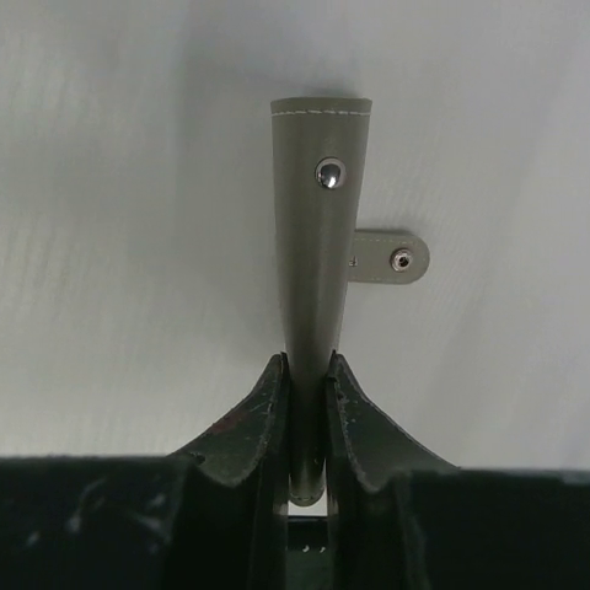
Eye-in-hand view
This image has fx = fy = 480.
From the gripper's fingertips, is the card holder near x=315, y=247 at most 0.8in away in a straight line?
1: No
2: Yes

1: No

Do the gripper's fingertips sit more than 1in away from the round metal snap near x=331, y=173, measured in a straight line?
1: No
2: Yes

2: Yes

